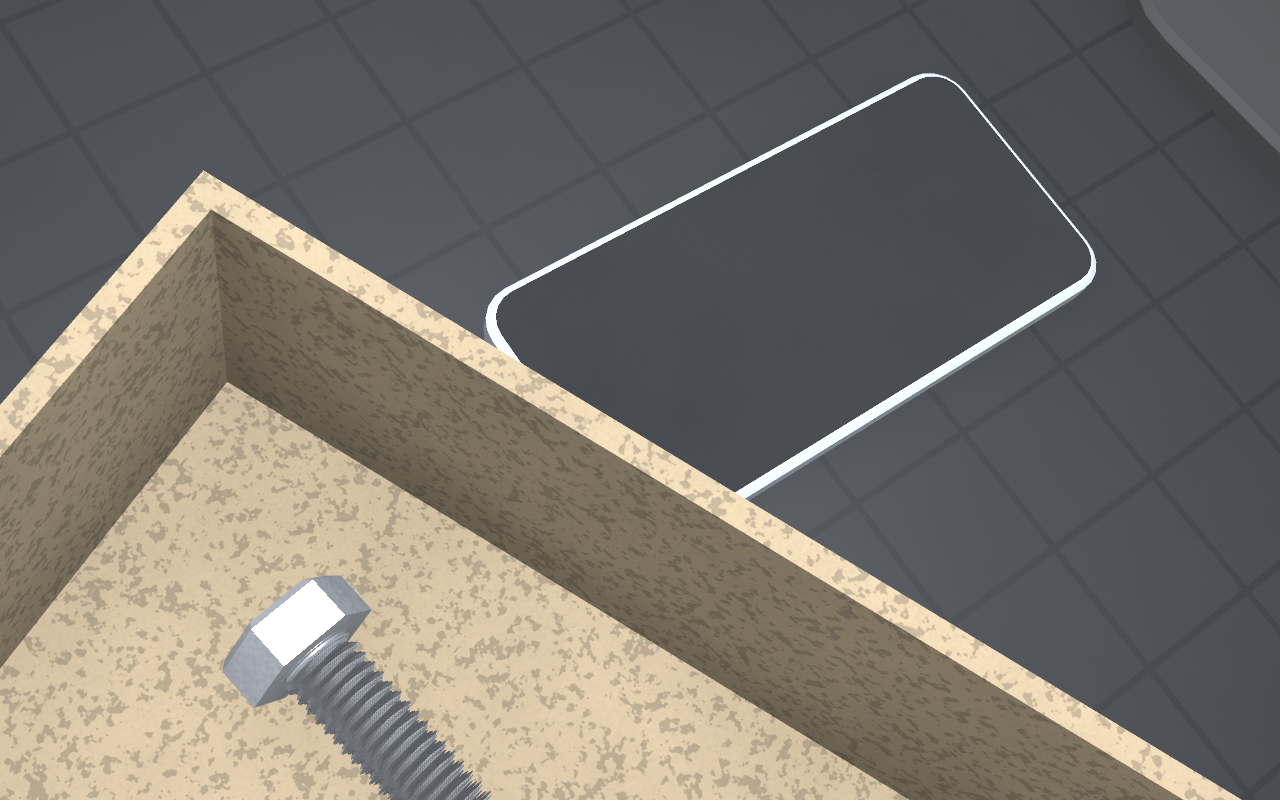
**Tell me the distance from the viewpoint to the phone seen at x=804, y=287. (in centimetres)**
approx. 37.0 cm

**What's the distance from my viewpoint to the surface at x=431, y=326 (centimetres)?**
approx. 27.4 cm

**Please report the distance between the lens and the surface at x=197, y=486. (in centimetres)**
approx. 32.9 cm

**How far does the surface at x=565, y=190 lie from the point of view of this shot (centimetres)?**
approx. 37.8 cm

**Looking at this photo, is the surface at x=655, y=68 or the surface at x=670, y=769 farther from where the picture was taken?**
the surface at x=655, y=68

